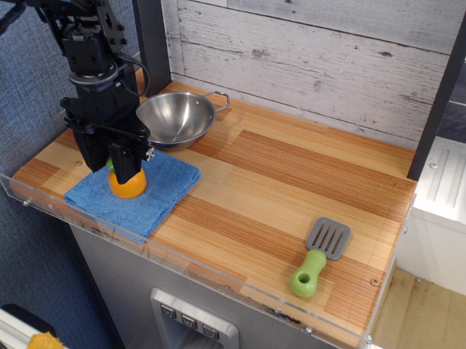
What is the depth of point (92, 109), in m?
0.380
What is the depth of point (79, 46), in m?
0.342
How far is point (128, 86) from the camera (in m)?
0.392
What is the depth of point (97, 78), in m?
0.358
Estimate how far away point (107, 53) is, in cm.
35.7
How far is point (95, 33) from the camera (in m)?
0.343
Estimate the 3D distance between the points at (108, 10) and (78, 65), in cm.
5.0
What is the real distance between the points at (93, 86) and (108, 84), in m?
0.017
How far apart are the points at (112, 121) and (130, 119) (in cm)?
1.6
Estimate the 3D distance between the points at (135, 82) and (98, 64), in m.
0.051
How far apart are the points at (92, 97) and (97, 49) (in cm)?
4.4
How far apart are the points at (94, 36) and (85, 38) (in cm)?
0.7
